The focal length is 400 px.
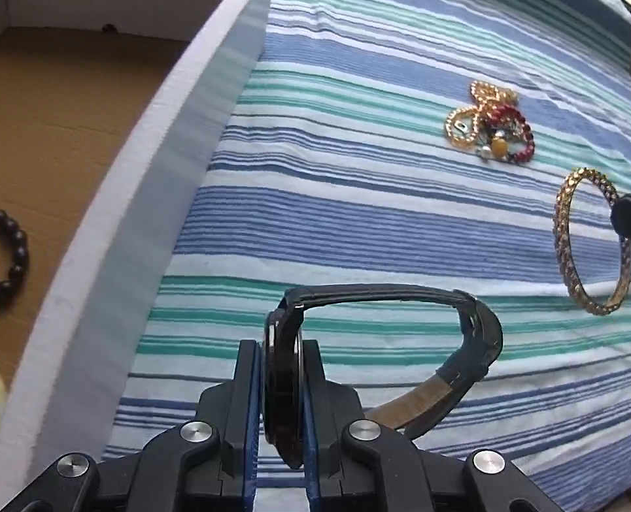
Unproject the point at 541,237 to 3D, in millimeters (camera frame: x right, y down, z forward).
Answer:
(200, -15, 315)

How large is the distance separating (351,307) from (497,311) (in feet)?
0.371

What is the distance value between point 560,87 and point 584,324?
1.220ft

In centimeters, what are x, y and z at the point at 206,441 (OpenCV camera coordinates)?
(-2.1, 3.8, 7.3)

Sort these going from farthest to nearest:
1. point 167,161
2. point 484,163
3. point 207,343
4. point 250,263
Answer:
point 484,163 → point 250,263 → point 207,343 → point 167,161

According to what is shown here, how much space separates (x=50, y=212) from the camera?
0.218 m

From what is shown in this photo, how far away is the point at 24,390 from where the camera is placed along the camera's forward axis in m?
0.096

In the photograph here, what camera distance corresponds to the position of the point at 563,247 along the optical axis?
15.5 cm

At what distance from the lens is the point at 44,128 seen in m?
0.245

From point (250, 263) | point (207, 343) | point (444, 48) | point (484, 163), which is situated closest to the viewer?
point (207, 343)

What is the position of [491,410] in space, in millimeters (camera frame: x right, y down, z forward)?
(117, 101, 234)

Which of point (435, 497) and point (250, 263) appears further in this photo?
point (250, 263)

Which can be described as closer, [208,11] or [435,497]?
[435,497]

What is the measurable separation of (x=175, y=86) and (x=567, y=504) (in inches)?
14.28

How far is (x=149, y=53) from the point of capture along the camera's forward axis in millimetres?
303

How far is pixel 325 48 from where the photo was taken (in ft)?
1.185

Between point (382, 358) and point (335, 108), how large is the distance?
0.676 feet

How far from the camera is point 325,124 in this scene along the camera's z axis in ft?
1.020

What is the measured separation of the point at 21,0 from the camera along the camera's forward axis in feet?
0.878

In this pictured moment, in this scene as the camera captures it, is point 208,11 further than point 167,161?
Yes

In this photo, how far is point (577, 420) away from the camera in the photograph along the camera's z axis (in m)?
0.243

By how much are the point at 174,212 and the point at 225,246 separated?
42mm

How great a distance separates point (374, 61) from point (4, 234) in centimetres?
36.2
